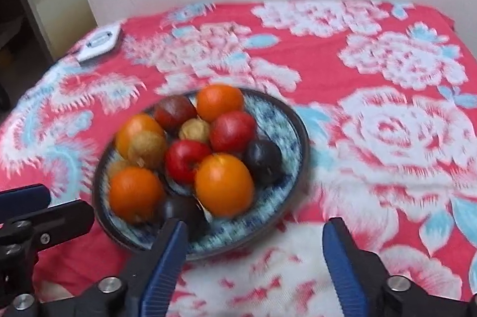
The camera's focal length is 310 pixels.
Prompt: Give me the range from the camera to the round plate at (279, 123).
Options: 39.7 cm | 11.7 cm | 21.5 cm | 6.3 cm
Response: 21.5 cm

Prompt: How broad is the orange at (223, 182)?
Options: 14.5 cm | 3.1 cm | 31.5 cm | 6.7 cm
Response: 3.1 cm

